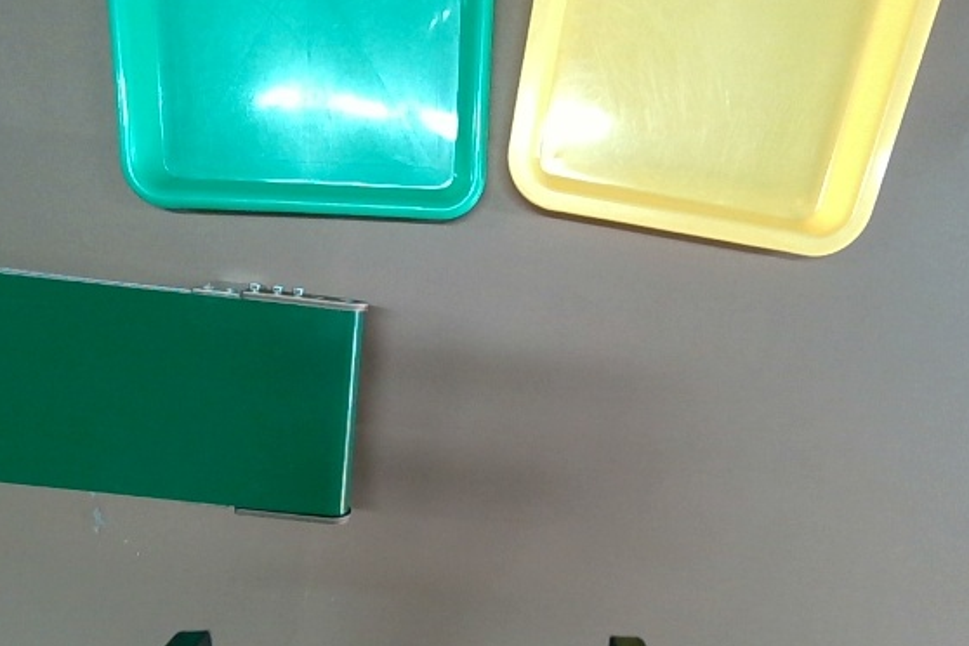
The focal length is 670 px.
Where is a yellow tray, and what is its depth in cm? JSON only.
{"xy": [728, 115], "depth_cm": 48.1}
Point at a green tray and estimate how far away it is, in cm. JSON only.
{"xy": [270, 101], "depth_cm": 47.4}
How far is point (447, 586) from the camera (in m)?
0.58
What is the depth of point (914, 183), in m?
0.50
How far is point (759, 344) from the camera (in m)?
0.53
